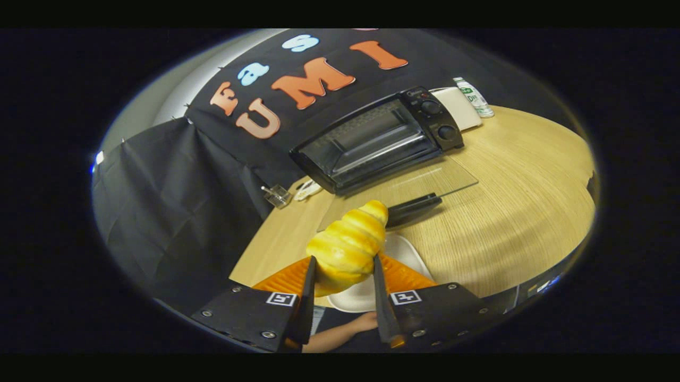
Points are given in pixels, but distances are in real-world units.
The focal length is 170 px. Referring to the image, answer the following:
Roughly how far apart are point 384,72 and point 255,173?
1137 millimetres

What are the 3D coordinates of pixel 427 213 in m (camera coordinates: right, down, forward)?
(0.135, 0.029, 0.259)

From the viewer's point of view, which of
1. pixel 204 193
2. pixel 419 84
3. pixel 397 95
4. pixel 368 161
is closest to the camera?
pixel 397 95

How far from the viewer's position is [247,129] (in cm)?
91.3

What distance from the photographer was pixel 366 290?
217 millimetres

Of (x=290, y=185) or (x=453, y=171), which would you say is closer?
(x=453, y=171)

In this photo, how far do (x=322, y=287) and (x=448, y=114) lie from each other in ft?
1.259

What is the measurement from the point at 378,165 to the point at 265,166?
984 millimetres

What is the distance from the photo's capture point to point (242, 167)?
110.9 cm

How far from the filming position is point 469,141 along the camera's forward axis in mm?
335

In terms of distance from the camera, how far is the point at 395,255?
0.237 meters

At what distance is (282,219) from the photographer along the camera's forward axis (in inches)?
26.57

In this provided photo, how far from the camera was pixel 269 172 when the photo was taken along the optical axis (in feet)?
3.834

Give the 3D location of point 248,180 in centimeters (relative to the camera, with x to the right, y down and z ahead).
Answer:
(-69.5, -15.0, 112.8)

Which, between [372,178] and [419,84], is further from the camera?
[419,84]

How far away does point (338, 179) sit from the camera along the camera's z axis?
45.9cm

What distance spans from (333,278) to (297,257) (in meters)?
0.301

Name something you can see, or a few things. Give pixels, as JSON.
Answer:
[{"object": "toaster oven", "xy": [379, 139]}]
